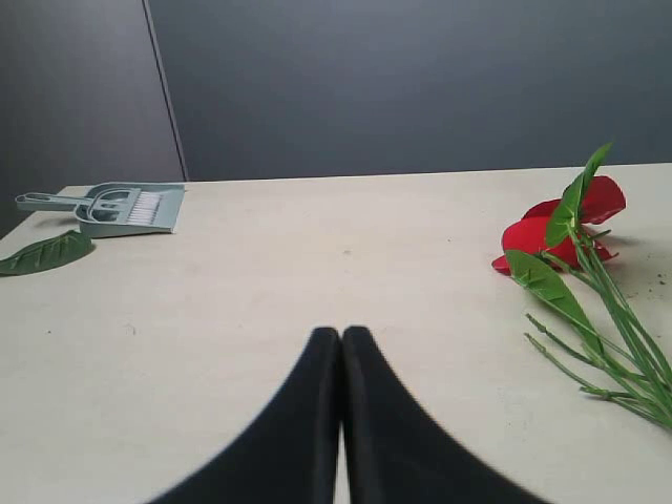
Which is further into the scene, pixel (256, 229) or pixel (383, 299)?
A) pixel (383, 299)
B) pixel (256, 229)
B)
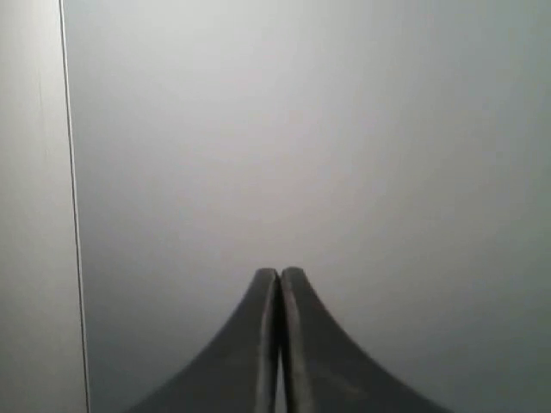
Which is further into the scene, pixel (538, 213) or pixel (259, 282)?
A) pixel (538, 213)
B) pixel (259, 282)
A)
